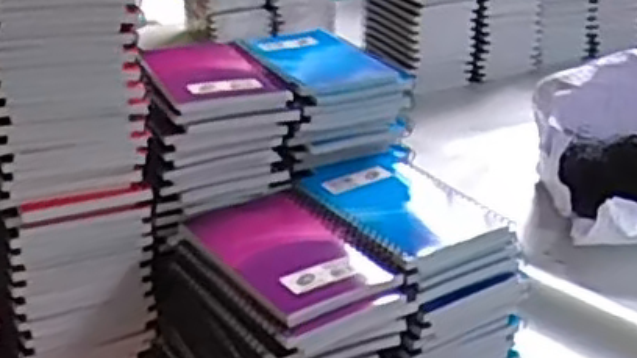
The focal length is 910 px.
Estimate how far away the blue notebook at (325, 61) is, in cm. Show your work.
Edges: (240, 44), (410, 80)
Real span ≈ 13.6 cm
Span in pixels = √((410 - 240)² + (80 - 44)²) = 174 px
Distance from the camera = focal length · real span / span in pixels = 910 · 13.6 / 174 = 71.1 cm
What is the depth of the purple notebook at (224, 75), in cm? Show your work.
Edges: (147, 84), (272, 78)
Real span ≈ 9.2 cm
Span in pixels = √((272 - 147)² + (84 - 78)²) = 125 px
Distance from the camera = focal length · real span / span in pixels = 910 · 9.2 / 125 = 67.0 cm
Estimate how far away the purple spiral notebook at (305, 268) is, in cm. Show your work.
Edges: (182, 232), (401, 281)
Real span ≈ 13.8 cm
Span in pixels = √((401 - 182)² + (281 - 232)²) = 224 px
Distance from the camera = focal length · real span / span in pixels = 910 · 13.8 / 224 = 56.1 cm
